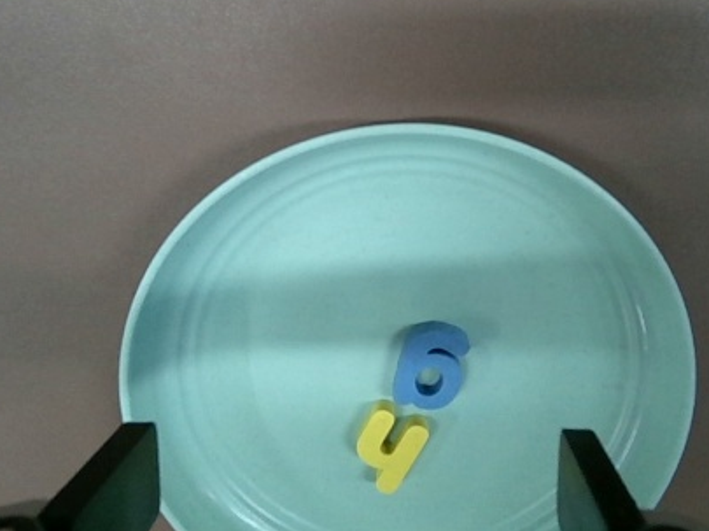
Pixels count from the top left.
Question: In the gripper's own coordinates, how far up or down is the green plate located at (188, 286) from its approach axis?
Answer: 27 mm up.

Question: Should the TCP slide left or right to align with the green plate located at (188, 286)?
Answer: Left.

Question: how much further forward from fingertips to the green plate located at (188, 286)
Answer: 77 mm.

